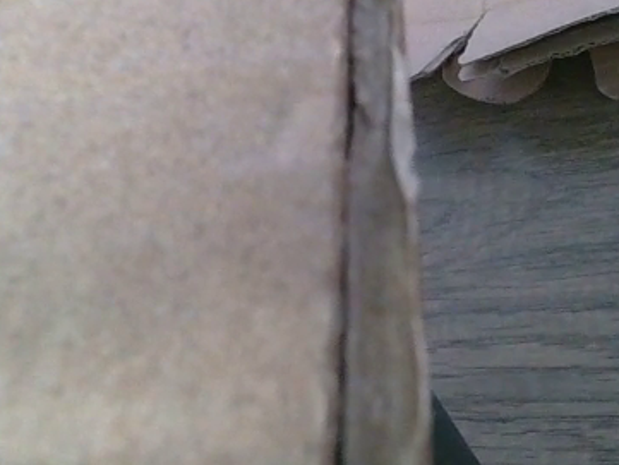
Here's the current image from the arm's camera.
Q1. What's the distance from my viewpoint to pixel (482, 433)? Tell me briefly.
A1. 7.7 inches or so.

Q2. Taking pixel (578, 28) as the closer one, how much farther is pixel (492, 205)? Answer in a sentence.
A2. Pixel (492, 205) is farther by 1.5 inches.

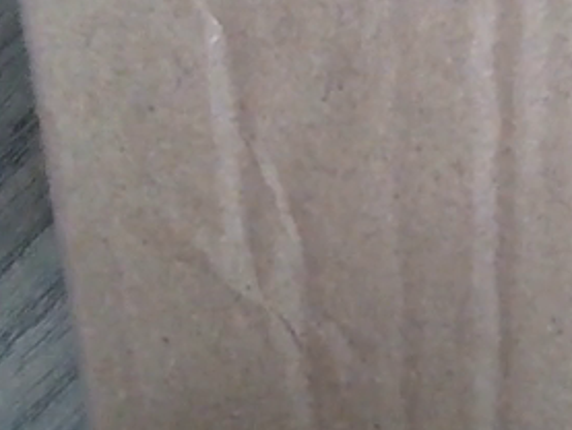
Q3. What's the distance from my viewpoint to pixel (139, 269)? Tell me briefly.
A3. 2.4 inches or so.

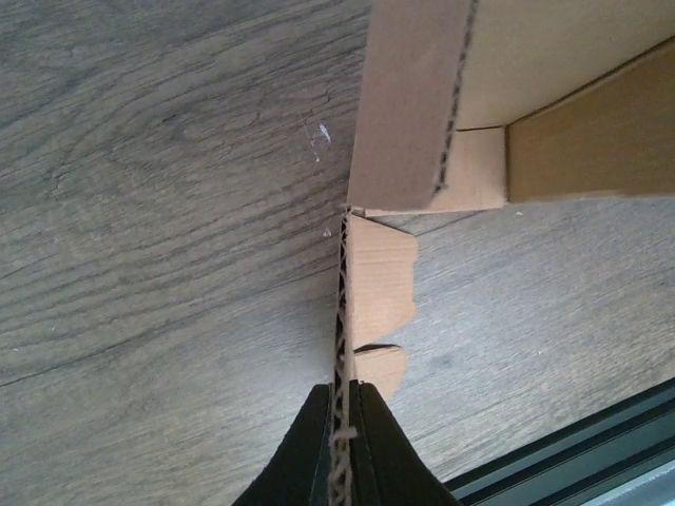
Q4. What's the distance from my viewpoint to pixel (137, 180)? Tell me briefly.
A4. 9.8 inches or so.

